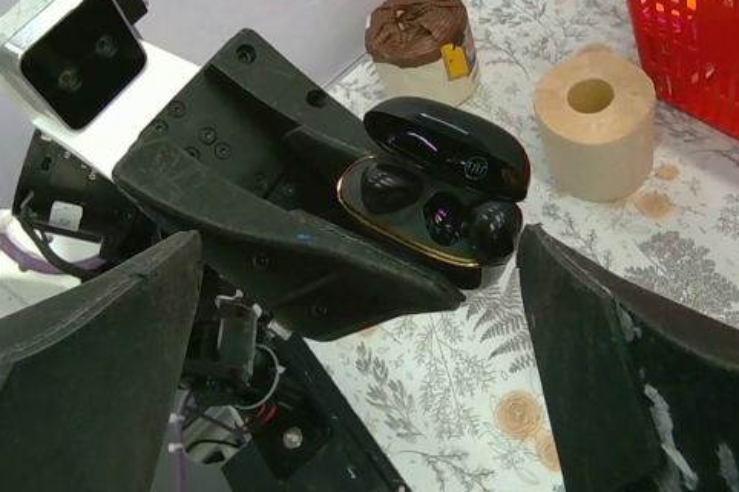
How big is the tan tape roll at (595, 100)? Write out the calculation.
Actual size ≈ 14.6 cm
Edges: (595, 51), (595, 201)
Size in pixels = 201 − 51 = 150 px
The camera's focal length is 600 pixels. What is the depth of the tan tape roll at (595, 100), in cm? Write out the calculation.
Distance = focal length × actual size ÷ size in pixels = 600 × 14.6 ÷ 150 = 58.4 cm
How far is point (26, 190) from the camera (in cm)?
27.1
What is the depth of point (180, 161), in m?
0.208
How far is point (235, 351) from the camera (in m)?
0.519
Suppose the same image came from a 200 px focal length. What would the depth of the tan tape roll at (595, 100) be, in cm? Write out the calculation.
Distance = focal length × actual size ÷ size in pixels = 200 × 14.6 ÷ 150 = 19.5 cm
